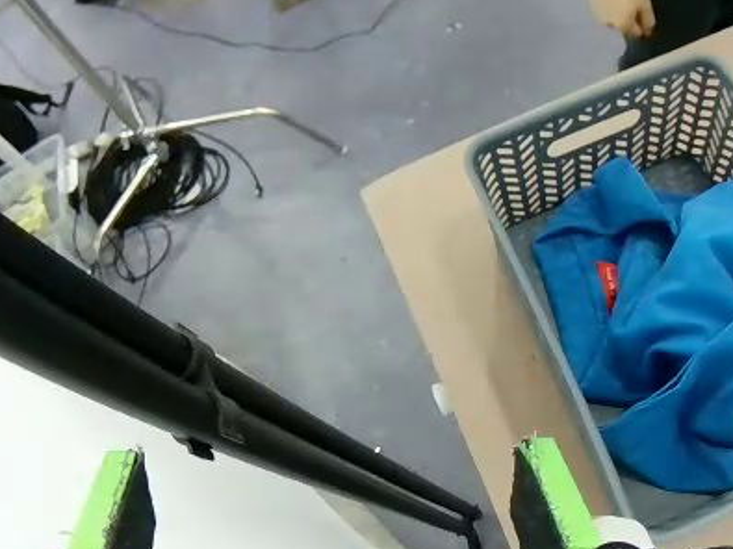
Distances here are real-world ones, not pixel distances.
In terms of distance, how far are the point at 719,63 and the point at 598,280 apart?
0.652 ft

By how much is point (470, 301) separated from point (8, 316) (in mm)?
424

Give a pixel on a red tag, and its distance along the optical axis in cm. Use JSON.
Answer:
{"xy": [609, 280], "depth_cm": 51.1}

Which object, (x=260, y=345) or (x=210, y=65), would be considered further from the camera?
(x=210, y=65)

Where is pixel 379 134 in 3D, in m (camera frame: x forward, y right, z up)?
(1.760, 0.035, 0.371)

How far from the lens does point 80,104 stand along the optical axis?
2176mm

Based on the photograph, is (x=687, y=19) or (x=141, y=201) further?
(x=141, y=201)

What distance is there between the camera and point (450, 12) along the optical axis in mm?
1879

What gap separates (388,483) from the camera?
672 mm

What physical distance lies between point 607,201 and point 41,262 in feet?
1.415

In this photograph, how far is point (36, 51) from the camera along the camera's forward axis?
2.411 metres

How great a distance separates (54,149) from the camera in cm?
197.1

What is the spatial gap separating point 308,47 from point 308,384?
3.416 ft

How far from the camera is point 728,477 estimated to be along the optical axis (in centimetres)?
41.6

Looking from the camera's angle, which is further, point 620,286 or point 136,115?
point 136,115

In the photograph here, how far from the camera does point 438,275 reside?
58.2cm

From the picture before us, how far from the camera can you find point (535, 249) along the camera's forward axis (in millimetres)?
549

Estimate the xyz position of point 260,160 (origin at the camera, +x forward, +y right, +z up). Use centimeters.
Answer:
(183.5, -29.3, 31.7)
